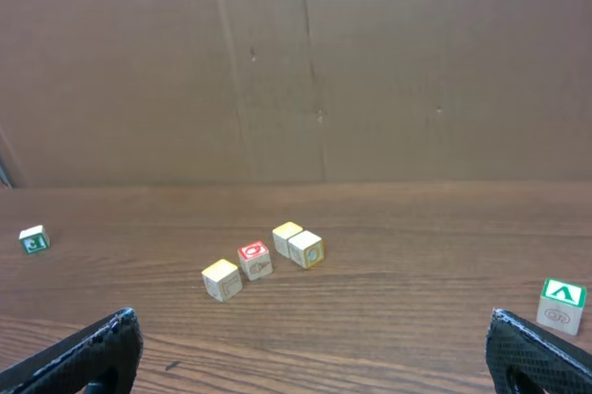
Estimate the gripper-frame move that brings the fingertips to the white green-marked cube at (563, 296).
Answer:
8.1 inches to the right, 4.8 inches down, 6.3 inches forward
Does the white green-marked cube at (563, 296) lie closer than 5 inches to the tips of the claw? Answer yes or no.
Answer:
no
